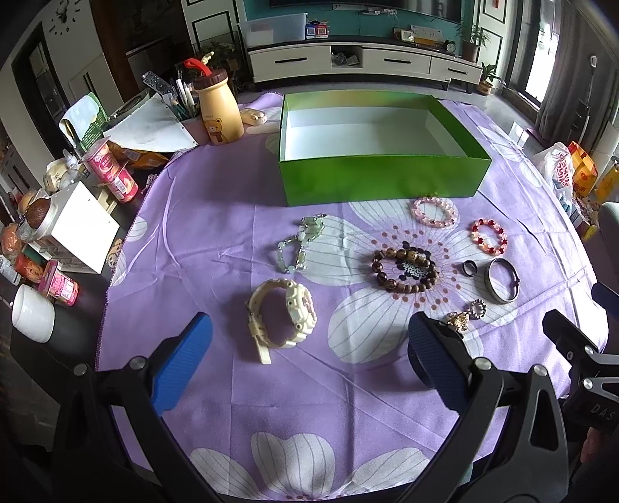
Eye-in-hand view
Would the table near column 217, row 240 be more than 16 inches from the camera in this shot? Answer: no
From where this photo was taken, how far away is the spot at pixel column 329, row 298? Answer in a sentence. Answer: It's about 9.1 inches away.
need distance the spot at pixel column 319, row 185 to the table near column 217, row 240
Tell me briefly. Answer: About 5.5 inches apart.
